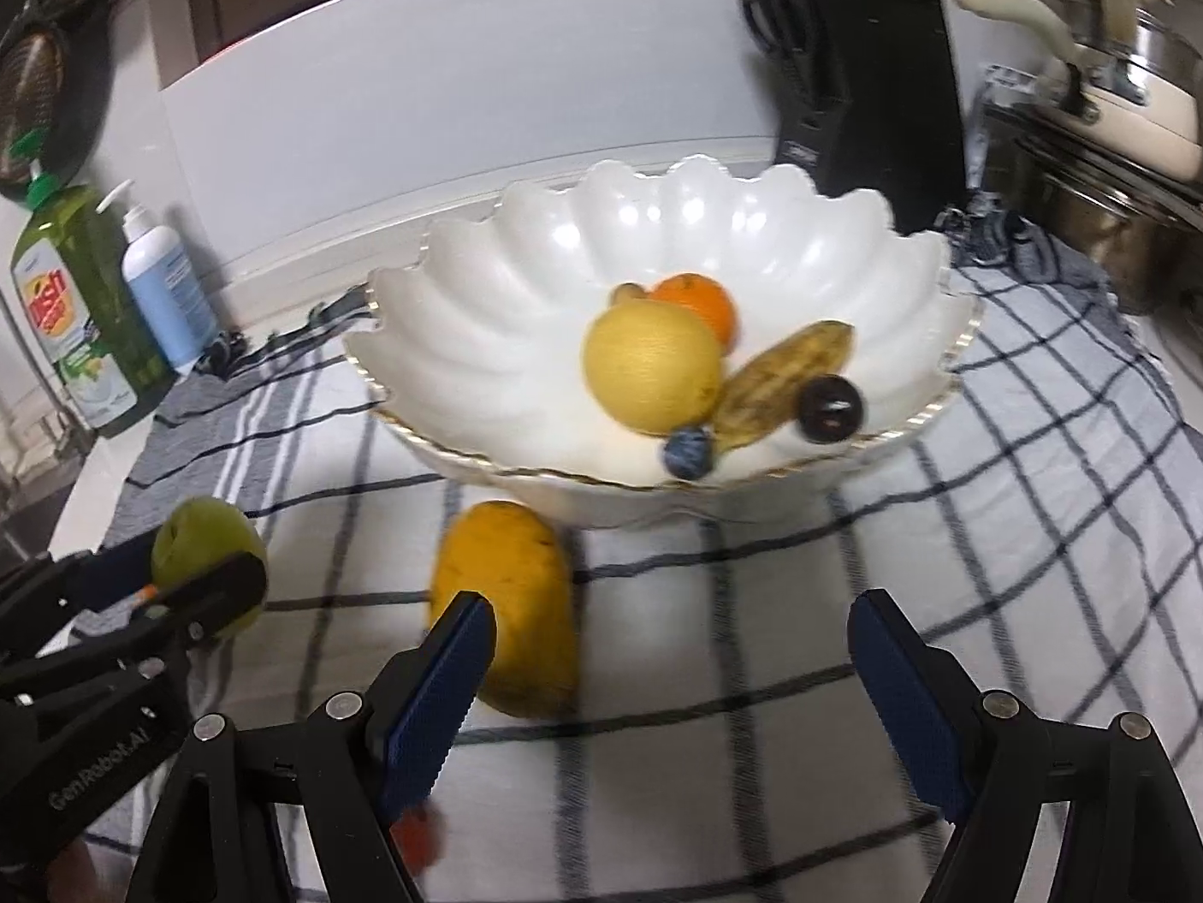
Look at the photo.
> If the yellow mango were spun around to face directly away from the dark round fruit @ x=826, y=406, which side of the picture would it be facing, left or right?
Left
> If you read the photo like a line of English text, does the dark round fruit @ x=826, y=406 come after or before the middle?
After
> Suppose the image is rotated 180 degrees. Which of the yellow mango or the dark round fruit @ x=826, y=406 would end up nearer the bottom edge?
The dark round fruit
